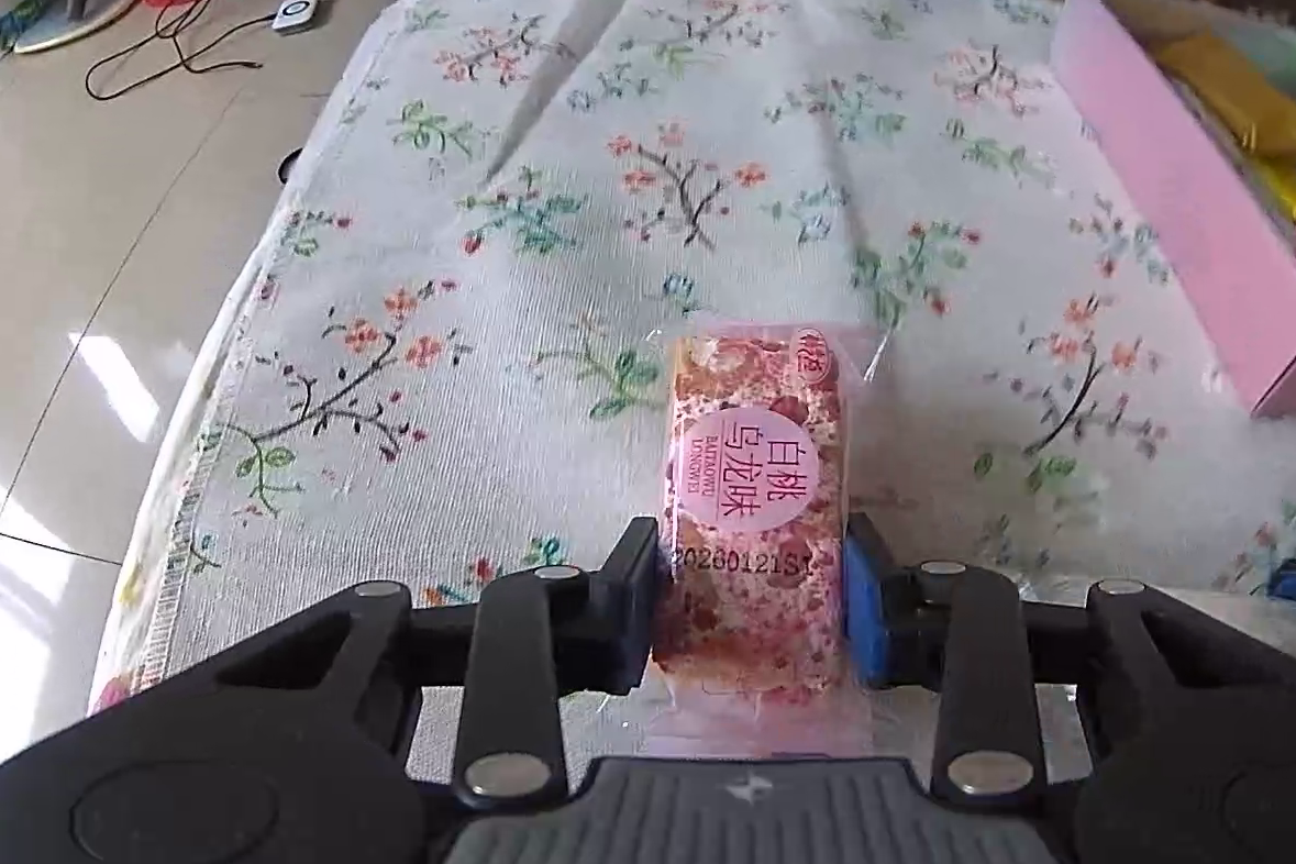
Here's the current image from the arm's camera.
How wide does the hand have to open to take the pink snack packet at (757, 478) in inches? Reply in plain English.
Approximately 1.2 inches.
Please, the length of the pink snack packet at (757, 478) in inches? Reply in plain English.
2.6 inches or so.
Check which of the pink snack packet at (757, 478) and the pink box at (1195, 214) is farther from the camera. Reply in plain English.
My answer is the pink box.
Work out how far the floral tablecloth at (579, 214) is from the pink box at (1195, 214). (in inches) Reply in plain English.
It's about 7.8 inches.
